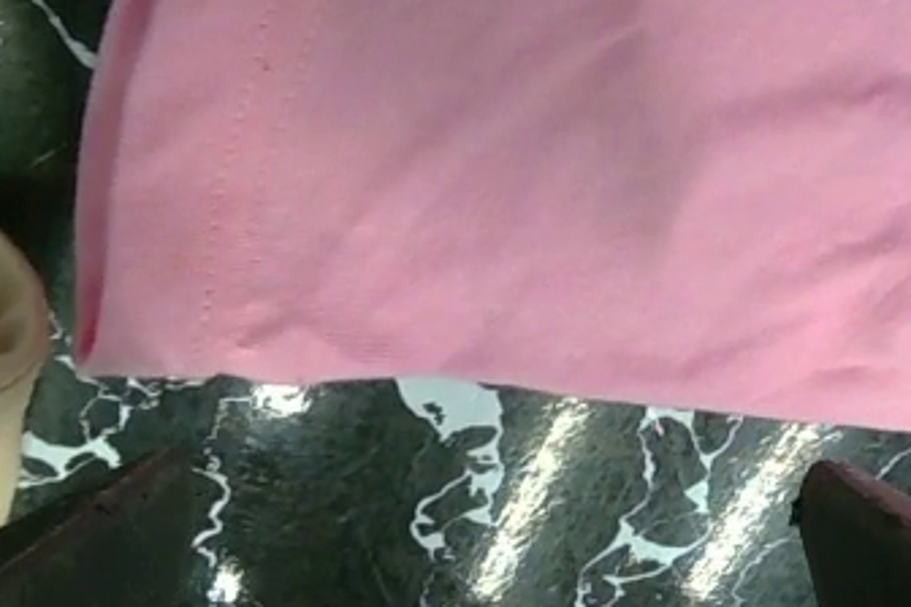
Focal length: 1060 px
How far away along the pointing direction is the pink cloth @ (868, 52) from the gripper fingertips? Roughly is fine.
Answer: Approx. 0.06 meters.
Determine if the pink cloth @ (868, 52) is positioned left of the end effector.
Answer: No.
